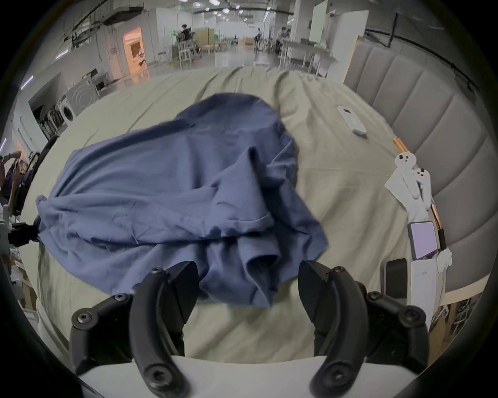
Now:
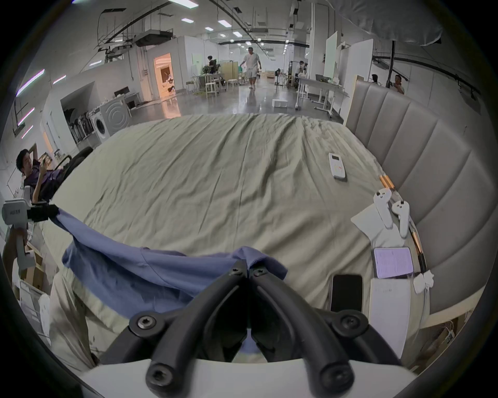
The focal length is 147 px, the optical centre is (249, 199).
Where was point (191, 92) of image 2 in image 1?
[163, 63]
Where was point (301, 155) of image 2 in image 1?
[309, 103]
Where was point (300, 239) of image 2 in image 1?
[341, 215]
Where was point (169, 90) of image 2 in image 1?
[140, 64]
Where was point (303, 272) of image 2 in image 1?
[352, 267]
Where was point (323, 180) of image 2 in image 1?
[343, 134]
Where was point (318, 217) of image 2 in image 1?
[353, 182]
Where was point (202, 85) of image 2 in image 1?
[175, 54]
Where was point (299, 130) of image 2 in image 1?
[296, 80]
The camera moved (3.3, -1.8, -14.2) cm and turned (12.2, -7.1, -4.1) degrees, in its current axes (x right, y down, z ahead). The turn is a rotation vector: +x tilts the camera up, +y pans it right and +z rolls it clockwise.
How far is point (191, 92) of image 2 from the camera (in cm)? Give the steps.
In image 1: (163, 63)
Lens distortion: too large to triangulate
Depth: about 473.8 cm
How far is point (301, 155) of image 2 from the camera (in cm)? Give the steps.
In image 1: (309, 103)
Lens distortion: too large to triangulate
Depth: about 49.0 cm
